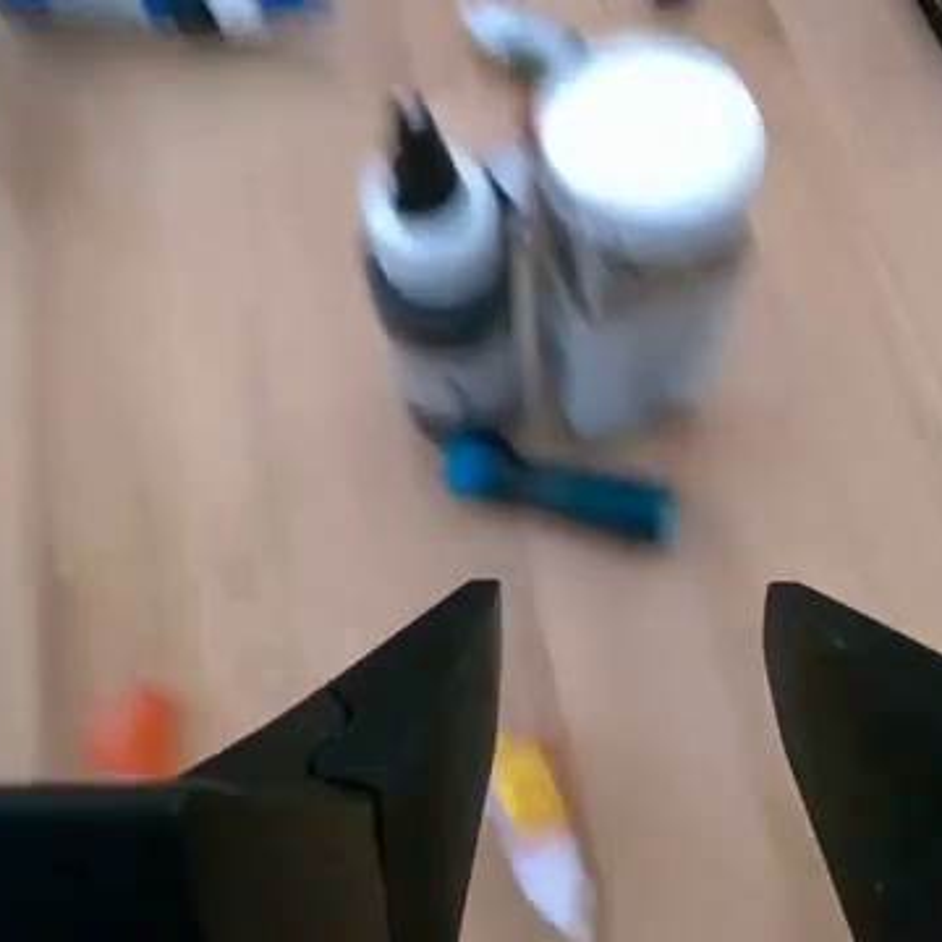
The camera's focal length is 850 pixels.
Question: I need the offset from my fingertips to the white-lidded seasoning jar along my own left/right, up/down and forward/back axes. Use centimetres. Answer in a sentence.
Answer: The fingertips need to go 0.5cm right, 4.5cm up and 8.0cm forward.

Question: Is my end effector aligned on the small blue vial inside 1cm?
Answer: No

Question: Relative to my fingertips, how far to the side is the black-tipped white bottle (centimetres)? Tell me briefly.
Answer: For the black-tipped white bottle: 3.7cm left.

Question: how much further does the gripper need to advance to be level with the small blue vial
Use centimetres. Tell me briefly.
Answer: The small blue vial: 12.9cm.

Question: In image space from the wrist cam, does the gripper go up or down toward the black-tipped white bottle? Tell me briefly.
Answer: In the picture, up.

Question: Would moving the gripper 20cm in its pointing direction leave it still before the black-tipped white bottle?
Answer: No

